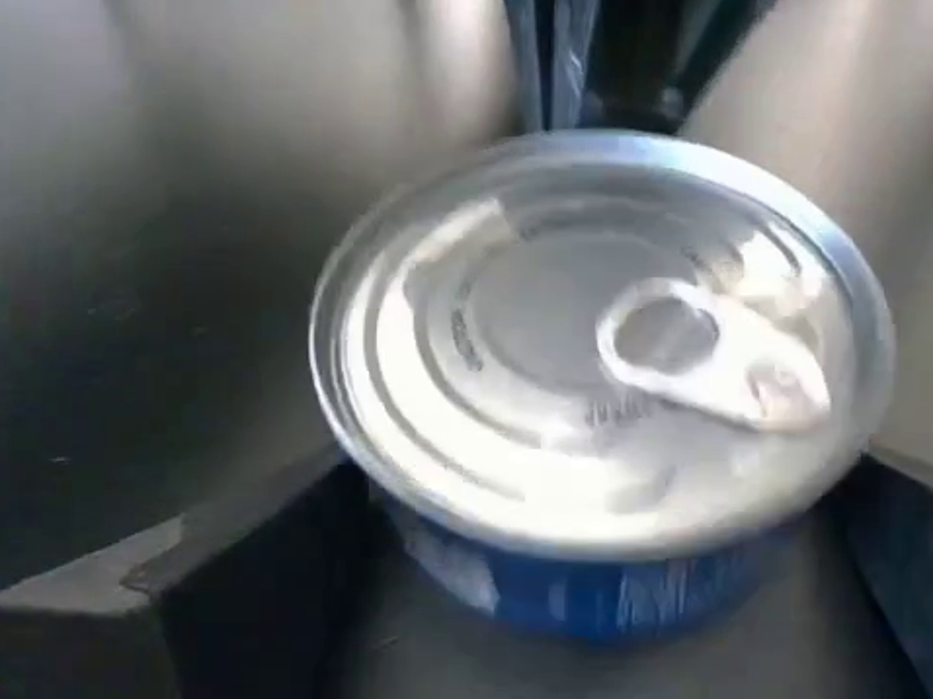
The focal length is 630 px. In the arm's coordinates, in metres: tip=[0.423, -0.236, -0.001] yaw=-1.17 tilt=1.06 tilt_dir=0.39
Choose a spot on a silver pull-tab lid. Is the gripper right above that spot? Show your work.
Silver pull-tab lid: pixel (600, 368)
Going straight down, the gripper lands at: (604, 463)
Error right in the picture: about -0.003 m
Error up in the picture: about -0.003 m
Picture right, in the arm's axes = (cos(yaw), sin(yaw)) = (cos(-1.17), sin(-1.17)) = (0.390, -0.921)
Picture up, in the arm's axes = (-sin(yaw), cos(yaw)) = (0.921, 0.390)
Move = error right * picture right + error up * picture up = -0.003 * (0.390, -0.921) + (-0.003) * (0.921, 0.390) = (-0.004, 0.002) m
Target = tip + move = (0.423, -0.236) + (-0.004, 0.002) = (0.419, -0.234) m
Length of the move = sqrt((-0.004)^2 + 0.002^2) = 0.004 m
Lined up (within 0.02 m)? 0.004 < 0.02, so yes
